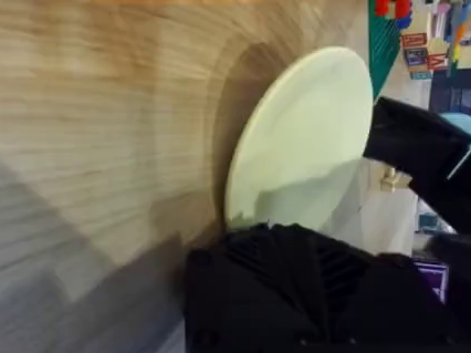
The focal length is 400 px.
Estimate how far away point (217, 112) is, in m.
0.175
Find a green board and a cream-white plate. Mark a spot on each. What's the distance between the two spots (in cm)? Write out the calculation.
Green board: at (384, 33), depth ≈ 42.8 cm
Cream-white plate: at (301, 147), depth ≈ 19.8 cm
Difference in the image plane ≈ 22.1 cm
Depth difference = 42.8 − 19.8 = 23.0 cm
Distance = √(difference in the image plane² + depth difference²) = √(22.1² + 23.0²) = 31.9 cm
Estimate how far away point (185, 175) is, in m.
0.162
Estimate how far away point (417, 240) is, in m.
2.265
